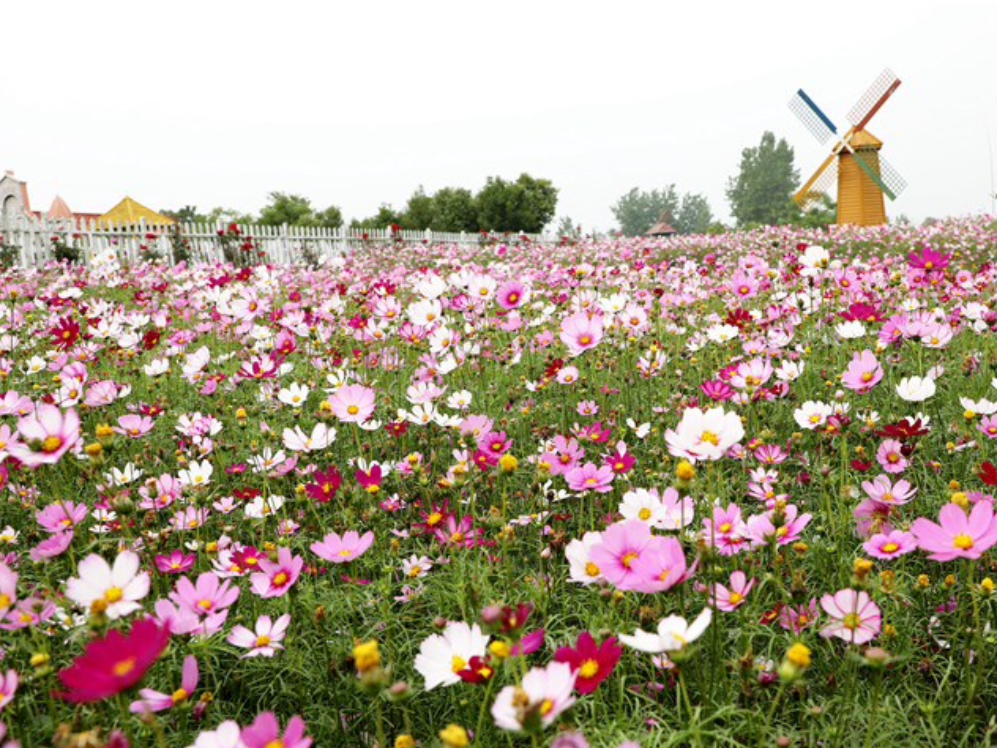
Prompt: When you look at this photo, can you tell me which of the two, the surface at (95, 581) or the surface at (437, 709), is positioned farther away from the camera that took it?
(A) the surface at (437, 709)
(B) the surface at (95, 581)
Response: (A)

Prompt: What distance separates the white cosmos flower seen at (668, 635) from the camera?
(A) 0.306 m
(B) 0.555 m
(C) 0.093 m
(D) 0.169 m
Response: (B)

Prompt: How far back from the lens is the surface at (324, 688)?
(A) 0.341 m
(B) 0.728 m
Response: (B)

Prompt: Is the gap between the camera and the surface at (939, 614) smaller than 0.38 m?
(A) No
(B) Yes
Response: (A)

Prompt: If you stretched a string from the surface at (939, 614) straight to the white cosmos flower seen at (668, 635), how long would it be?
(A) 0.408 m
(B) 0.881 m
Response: (A)

